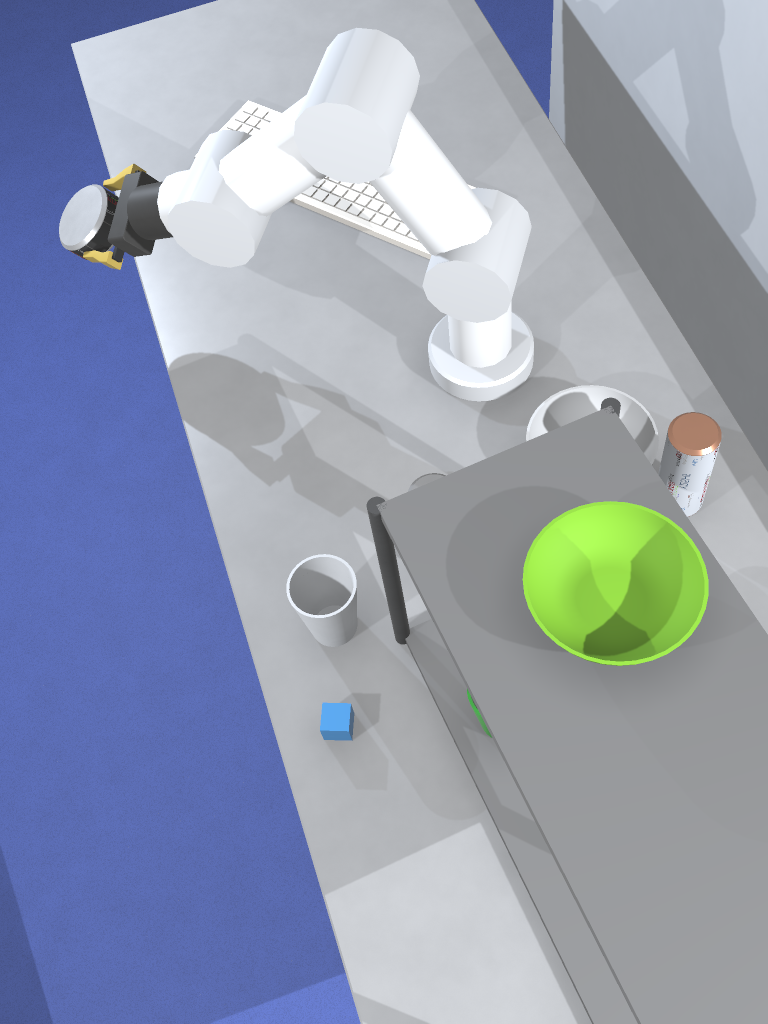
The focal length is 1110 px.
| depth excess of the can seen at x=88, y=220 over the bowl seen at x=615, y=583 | 42 cm |
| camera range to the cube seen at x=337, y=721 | 111 cm |
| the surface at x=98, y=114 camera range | 165 cm |
